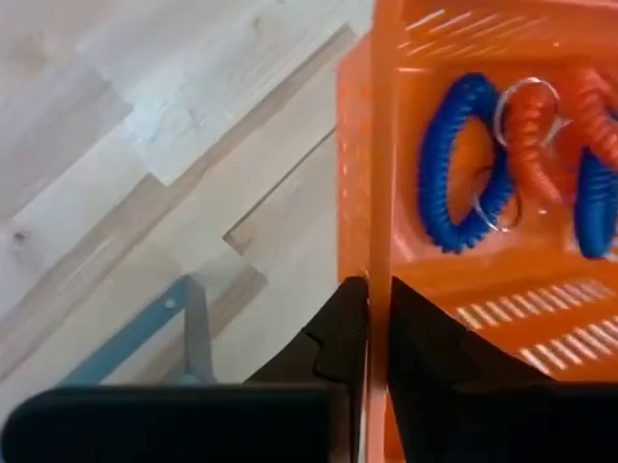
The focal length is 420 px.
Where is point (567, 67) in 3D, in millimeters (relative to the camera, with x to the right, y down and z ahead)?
(88, -56, 135)

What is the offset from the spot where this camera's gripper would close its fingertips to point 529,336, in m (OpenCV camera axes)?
(0.059, 0.019, 0.034)

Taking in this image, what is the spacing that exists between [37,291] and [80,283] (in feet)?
0.071

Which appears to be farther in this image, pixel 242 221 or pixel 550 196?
pixel 242 221

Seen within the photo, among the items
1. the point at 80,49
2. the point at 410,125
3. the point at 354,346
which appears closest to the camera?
the point at 354,346

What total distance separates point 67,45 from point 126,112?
0.145 ft

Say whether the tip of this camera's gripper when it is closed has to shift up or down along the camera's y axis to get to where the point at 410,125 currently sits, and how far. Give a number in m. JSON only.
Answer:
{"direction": "up", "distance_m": 0.053}

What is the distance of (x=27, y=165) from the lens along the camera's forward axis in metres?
0.241

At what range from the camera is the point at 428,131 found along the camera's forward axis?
0.133 metres

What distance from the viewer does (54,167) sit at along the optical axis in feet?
0.800

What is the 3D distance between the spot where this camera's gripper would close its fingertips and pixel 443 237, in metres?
0.043

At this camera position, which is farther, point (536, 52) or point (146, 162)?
point (146, 162)

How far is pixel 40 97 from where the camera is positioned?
238 mm

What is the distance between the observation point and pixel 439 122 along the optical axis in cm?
12.9

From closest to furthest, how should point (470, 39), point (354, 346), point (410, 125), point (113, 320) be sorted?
point (354, 346) < point (470, 39) < point (410, 125) < point (113, 320)

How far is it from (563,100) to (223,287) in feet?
0.702

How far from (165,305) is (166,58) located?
5.82 inches

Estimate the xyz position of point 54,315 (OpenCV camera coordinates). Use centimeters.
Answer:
(-14.6, 4.9, 25.4)

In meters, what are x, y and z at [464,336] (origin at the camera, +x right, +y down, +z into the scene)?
(0.027, 0.018, 0.071)

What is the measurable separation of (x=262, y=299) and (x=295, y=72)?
0.149 metres

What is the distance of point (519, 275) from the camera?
0.161 meters

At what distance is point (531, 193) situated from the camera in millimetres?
145

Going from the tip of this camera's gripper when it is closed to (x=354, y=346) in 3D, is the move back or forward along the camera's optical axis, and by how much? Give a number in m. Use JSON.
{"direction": "back", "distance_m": 0.039}

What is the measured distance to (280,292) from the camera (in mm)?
285

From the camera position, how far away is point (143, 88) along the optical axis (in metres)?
0.249

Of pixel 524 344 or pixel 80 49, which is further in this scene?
pixel 80 49

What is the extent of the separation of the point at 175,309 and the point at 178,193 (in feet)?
0.237
